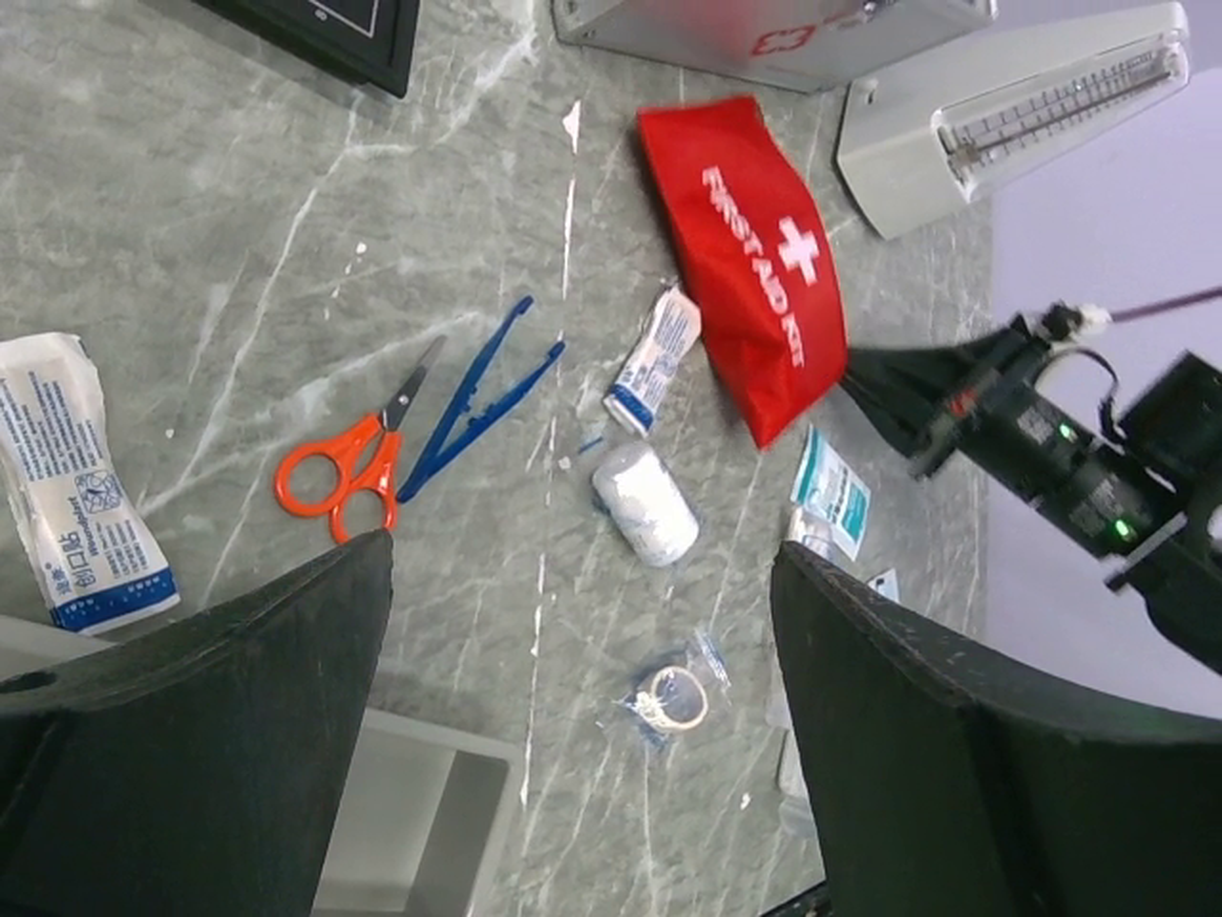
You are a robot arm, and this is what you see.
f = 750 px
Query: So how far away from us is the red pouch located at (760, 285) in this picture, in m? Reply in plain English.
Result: The red pouch located at (760, 285) is at a depth of 0.391 metres.
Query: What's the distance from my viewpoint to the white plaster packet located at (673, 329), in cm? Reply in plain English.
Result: The white plaster packet located at (673, 329) lies at roughly 39.8 centimetres from the camera.
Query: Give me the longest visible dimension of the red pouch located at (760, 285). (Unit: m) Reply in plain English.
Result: Measured end to end, the red pouch located at (760, 285) is approximately 0.174 metres.
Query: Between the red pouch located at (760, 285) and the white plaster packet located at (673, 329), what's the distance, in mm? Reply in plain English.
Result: The estimated distance from the white plaster packet located at (673, 329) to the red pouch located at (760, 285) is 51 millimetres.
